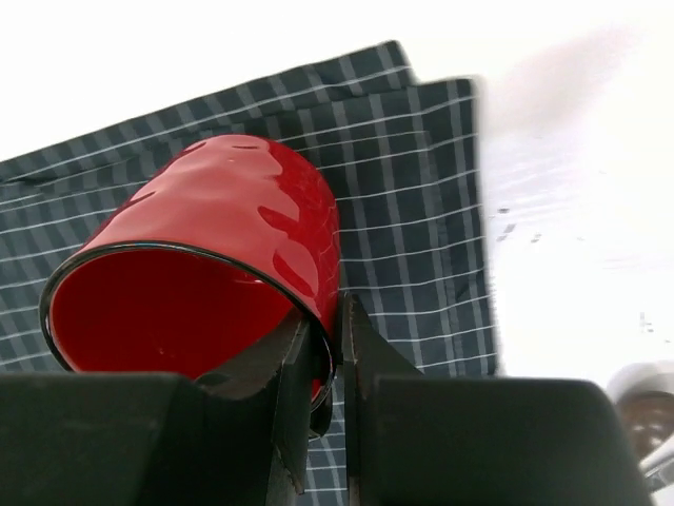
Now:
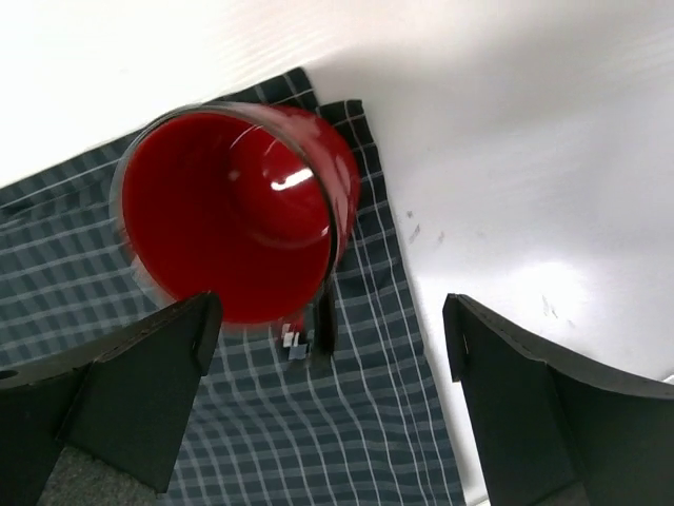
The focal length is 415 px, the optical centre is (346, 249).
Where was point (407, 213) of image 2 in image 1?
[501, 210]
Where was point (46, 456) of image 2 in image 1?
on the gripper
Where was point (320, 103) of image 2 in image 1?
[415, 83]
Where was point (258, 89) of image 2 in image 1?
[345, 61]
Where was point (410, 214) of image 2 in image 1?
[504, 211]
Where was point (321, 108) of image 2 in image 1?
[417, 88]
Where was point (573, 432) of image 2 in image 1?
on the gripper
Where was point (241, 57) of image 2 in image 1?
[328, 18]
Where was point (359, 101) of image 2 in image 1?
[467, 80]
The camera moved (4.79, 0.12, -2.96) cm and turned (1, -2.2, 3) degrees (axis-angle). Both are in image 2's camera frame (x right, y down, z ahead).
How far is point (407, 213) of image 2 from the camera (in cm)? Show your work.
Same point in image 1: (501, 210)
Lens distortion: small
Corrected for the turn = (501, 210) rotated by (-1, 2.2, -3) degrees = (517, 208)
Parallax in x = 517 - 407 = 110 px
Pixels from centre = 517 - 346 = 171 px
Depth = (focal length × move right - pixels from centre × move ahead) / parallax = (415 × 4.79 - 171 × (-2.96)) / 110 = (1987.85 - (-506.16)) / 110 = 2494.01 / 110 = 22.7 cm
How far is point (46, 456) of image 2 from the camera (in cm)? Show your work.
Same point in image 1: it moves with the camera, so can't triangulate
Estimated depth ≈ 6.9 cm
